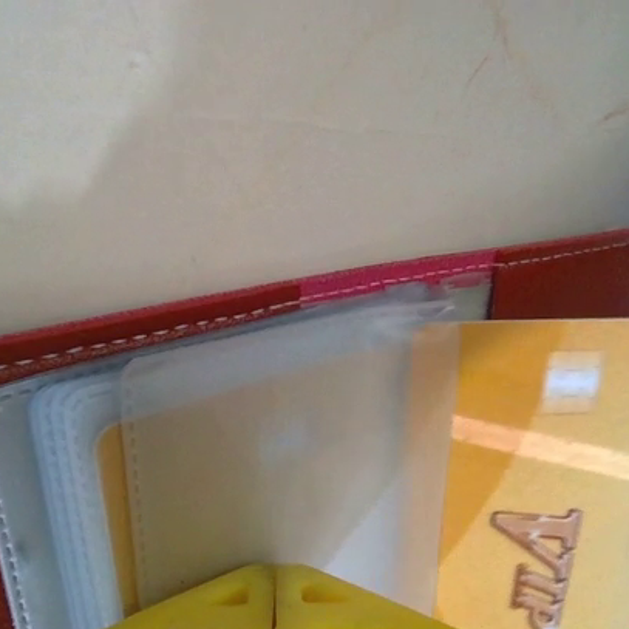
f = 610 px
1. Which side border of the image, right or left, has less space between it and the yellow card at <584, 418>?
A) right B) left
A
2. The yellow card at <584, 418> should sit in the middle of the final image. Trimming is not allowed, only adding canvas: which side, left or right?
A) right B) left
A
